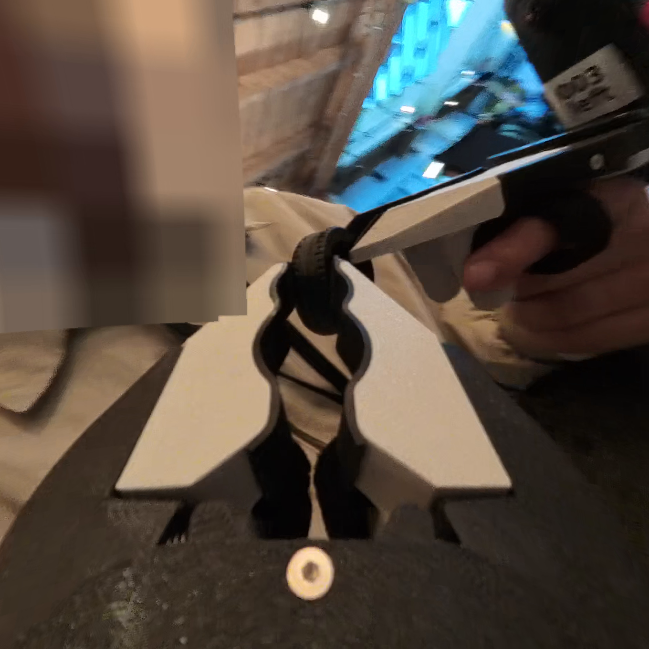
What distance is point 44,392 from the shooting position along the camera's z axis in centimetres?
26.2

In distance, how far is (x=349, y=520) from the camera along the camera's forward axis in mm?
228

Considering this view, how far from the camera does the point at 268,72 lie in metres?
4.095

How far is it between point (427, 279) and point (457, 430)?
135mm

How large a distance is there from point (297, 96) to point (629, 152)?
553.1cm

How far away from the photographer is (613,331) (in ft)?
0.629

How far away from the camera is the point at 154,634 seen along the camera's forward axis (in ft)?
0.150

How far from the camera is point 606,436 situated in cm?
20.0

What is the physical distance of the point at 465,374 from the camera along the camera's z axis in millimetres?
87

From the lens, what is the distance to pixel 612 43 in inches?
6.82

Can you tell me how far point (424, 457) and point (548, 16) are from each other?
0.225 m

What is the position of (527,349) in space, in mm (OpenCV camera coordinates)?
(136, 15, 261)

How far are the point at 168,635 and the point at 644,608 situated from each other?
0.060 m

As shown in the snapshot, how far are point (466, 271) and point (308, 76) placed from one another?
5.071 metres

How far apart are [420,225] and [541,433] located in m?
0.097

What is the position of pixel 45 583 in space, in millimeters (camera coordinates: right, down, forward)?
(-38, 35, 53)

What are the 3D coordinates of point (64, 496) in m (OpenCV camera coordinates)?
(-0.042, 0.027, 0.063)

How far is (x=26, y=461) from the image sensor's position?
0.233 metres
